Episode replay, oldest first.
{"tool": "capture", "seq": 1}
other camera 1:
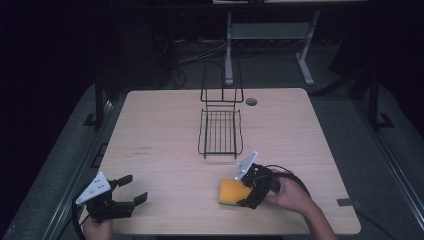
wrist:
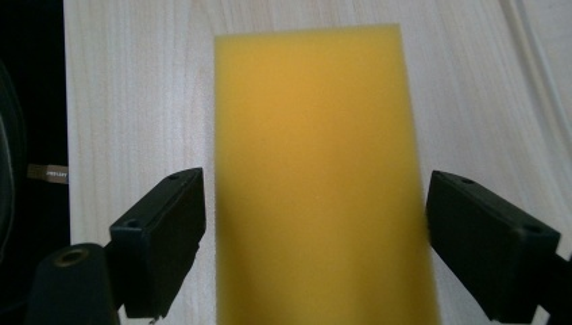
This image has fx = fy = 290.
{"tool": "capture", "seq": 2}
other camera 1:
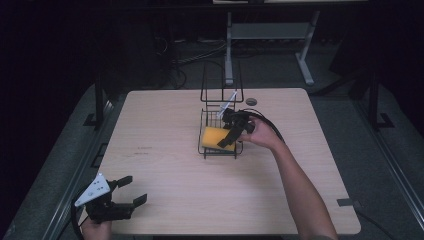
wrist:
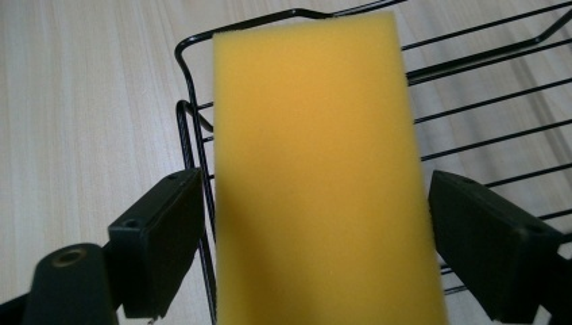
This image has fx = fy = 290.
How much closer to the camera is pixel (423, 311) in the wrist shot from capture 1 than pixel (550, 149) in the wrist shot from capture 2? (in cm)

7.6 cm

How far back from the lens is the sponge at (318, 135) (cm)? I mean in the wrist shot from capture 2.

10.1 cm

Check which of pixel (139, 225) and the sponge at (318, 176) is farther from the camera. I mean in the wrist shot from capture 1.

the sponge at (318, 176)

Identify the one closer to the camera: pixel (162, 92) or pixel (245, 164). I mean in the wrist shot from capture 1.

pixel (245, 164)

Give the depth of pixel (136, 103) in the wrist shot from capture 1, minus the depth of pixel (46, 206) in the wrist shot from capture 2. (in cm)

-3.5 cm

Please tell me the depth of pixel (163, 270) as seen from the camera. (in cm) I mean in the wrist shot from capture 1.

6.7 cm

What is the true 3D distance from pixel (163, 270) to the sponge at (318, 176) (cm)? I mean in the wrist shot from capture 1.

4.5 cm

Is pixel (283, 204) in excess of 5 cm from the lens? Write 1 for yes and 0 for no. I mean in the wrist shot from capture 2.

1

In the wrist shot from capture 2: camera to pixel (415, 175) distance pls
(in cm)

8.5 cm

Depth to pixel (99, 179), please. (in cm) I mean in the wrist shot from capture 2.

17.9 cm

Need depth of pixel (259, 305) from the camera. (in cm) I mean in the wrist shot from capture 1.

7.8 cm

